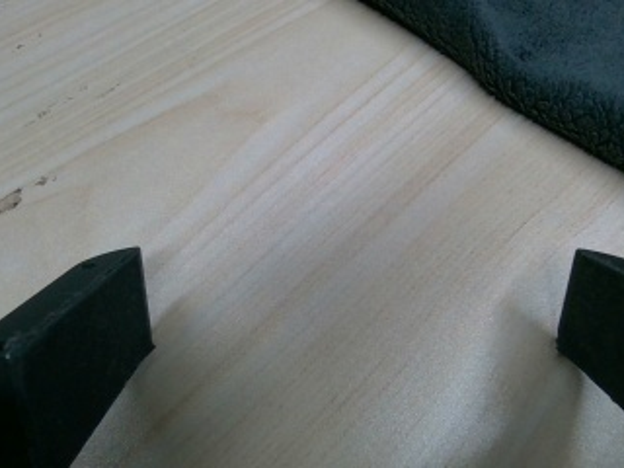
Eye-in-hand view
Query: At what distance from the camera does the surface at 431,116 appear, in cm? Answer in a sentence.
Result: The depth is 12.7cm.
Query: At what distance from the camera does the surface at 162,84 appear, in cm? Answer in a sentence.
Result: The depth is 13.5cm.
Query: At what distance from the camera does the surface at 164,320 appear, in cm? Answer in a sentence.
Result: The depth is 10.1cm.
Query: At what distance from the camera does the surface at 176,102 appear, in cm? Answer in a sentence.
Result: The depth is 13.1cm.
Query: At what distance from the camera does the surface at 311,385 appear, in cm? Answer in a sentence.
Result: The depth is 9.4cm.
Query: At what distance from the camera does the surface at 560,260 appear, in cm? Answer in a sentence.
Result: The depth is 10.6cm.
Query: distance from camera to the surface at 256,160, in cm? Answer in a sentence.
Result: The surface at 256,160 sits about 12.1cm away.
